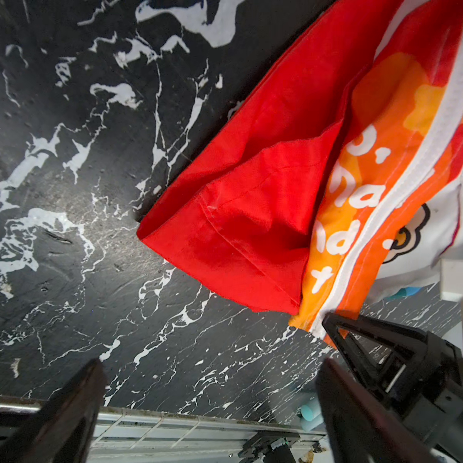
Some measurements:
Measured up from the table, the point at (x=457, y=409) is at 0.138 meters.
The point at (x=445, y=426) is 0.140 meters above the table.
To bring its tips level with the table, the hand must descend 0.103 meters.
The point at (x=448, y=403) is 0.133 meters above the table.
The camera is 0.148 meters above the table.
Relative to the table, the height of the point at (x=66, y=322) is 0.000 meters.
